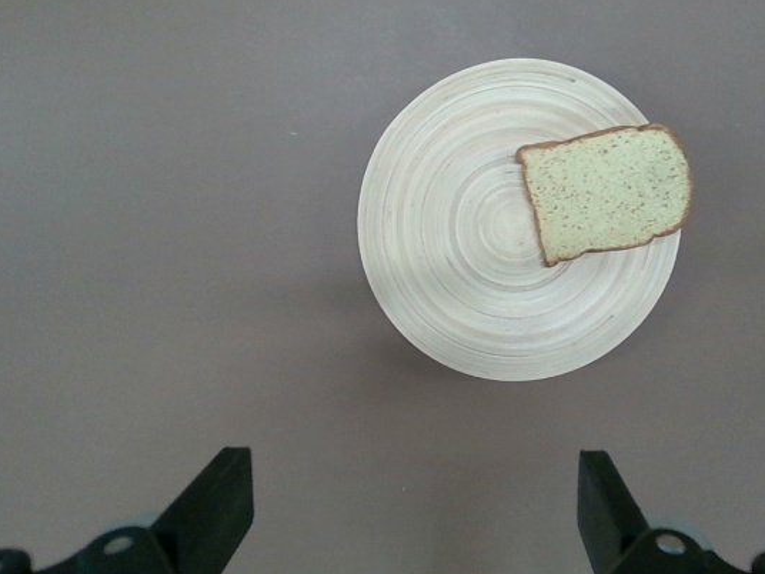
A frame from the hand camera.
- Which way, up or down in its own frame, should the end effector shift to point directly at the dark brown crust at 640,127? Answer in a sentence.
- For pointing at the dark brown crust at 640,127, the required vertical shift in the gripper frame is up.
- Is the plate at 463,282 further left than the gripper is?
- nope
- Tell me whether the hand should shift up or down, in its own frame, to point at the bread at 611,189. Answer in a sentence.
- For pointing at the bread at 611,189, the required vertical shift in the gripper frame is up.
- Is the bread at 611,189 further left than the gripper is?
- nope
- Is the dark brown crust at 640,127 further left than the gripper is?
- nope
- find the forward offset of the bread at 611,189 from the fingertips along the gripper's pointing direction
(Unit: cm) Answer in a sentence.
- Counting only the direction the gripper points, the bread at 611,189 is ahead of the jaw tips by 33.8 cm.
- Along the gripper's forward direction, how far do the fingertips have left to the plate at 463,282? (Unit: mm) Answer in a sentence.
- The forward distance from the fingertips along the tool axis to the plate at 463,282 is 379 mm.
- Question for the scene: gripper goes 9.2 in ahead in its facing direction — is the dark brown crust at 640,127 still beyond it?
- yep
